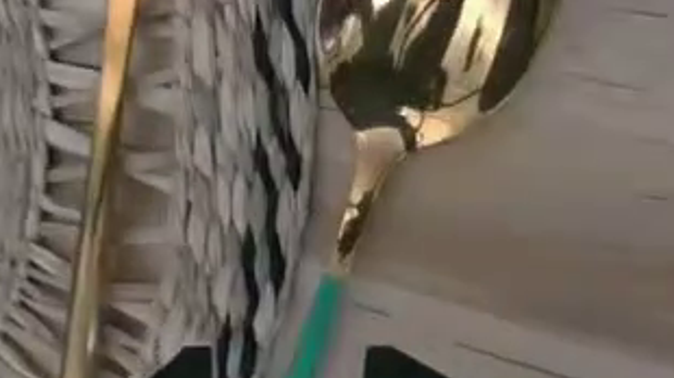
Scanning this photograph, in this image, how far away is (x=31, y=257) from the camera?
0.548 ft

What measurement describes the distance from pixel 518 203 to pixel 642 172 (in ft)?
0.071

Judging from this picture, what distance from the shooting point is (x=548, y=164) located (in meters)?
0.143

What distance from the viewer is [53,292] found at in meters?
0.167

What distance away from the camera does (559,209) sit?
14.4 cm

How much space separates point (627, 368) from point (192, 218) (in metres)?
0.094

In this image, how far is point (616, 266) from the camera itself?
144 millimetres

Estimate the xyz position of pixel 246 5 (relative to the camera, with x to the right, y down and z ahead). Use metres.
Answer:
(-0.019, -0.037, 0.146)

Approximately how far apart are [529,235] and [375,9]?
0.175 ft

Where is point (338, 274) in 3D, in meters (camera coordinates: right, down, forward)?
(0.000, 0.019, 0.155)

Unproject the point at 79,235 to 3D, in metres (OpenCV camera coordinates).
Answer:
(-0.061, 0.011, 0.160)

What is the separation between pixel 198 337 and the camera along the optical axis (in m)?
0.161

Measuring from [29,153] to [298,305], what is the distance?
7.4cm

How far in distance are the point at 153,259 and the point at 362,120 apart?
5.8cm

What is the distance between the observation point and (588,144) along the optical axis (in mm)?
141

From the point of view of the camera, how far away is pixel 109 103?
152 mm

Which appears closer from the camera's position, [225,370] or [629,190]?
[629,190]

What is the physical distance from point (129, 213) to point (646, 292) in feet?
0.355

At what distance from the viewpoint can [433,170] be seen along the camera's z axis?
14.8 centimetres
